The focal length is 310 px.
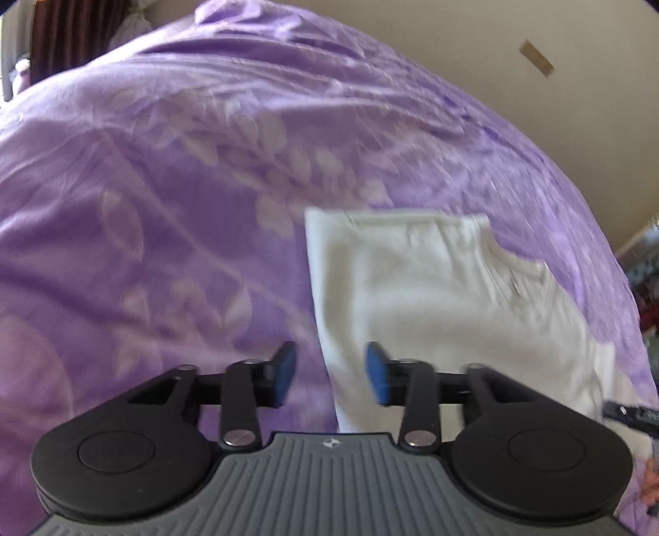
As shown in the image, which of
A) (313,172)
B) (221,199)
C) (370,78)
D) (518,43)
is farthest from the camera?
(518,43)

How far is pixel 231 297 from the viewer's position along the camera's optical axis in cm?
17.7

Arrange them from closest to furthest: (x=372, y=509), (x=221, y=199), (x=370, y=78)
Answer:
1. (x=372, y=509)
2. (x=221, y=199)
3. (x=370, y=78)

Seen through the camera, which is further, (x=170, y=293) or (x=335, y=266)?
(x=335, y=266)

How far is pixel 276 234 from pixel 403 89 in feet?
1.38

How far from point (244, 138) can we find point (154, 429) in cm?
21.4

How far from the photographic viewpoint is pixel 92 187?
0.450ft

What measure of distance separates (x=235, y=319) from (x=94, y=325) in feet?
0.27

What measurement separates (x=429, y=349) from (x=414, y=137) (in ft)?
0.99

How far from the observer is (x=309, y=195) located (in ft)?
0.80

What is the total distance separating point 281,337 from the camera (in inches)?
7.13

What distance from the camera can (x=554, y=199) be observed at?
66.8cm

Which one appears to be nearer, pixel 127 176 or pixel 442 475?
pixel 442 475

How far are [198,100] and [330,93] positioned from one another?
0.20 m

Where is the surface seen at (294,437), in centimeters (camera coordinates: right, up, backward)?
(-0.8, -3.6, -6.1)

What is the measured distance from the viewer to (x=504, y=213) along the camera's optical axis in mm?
415

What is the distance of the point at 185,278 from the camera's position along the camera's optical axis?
0.17m

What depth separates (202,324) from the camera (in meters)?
0.16

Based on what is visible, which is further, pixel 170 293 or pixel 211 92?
pixel 211 92

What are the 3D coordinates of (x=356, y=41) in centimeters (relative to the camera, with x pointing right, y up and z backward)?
(6.5, 56.6, -58.8)

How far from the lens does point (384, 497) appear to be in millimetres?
44

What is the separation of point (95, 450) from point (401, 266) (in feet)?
0.76

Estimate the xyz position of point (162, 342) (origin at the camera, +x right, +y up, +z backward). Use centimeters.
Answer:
(-8.8, -3.6, -14.3)
